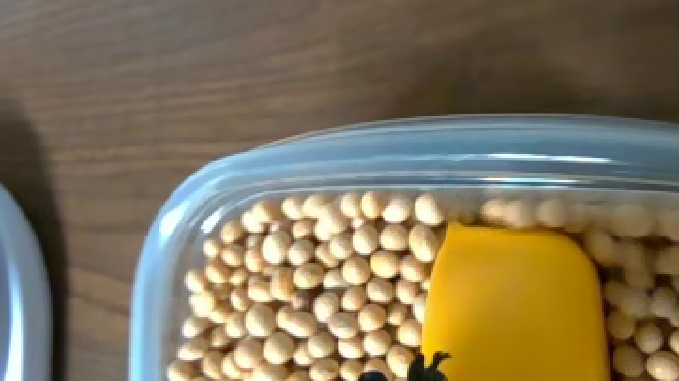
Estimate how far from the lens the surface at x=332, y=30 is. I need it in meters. ~0.215 meters
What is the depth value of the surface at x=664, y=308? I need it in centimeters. ~10.8 centimeters
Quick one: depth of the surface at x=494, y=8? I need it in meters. ~0.181 meters
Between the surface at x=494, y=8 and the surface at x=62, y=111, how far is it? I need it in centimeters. ~22.0 centimeters
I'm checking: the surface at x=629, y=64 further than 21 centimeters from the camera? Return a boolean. false
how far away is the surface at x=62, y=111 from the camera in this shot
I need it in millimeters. ~306 millimeters
